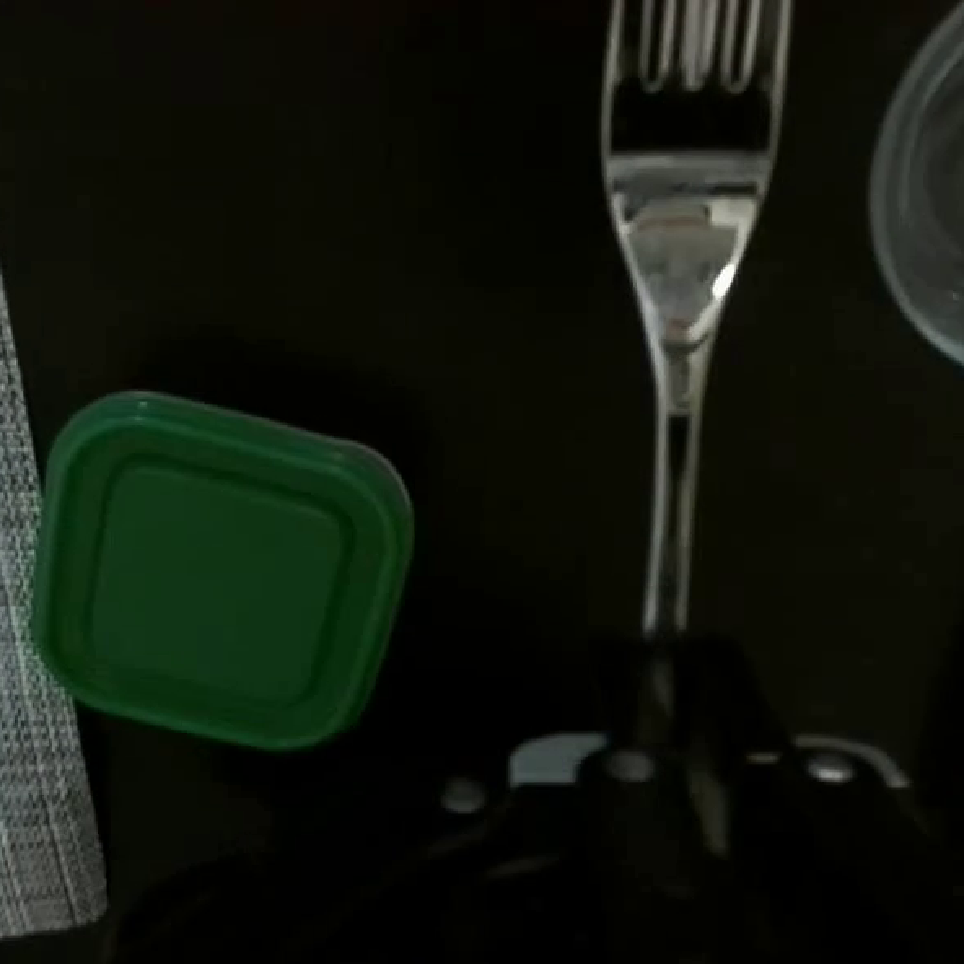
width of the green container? 0.089 m
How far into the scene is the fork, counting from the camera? 0.153 m
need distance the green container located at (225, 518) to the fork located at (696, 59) 0.171 m
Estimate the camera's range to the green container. 0.292 m
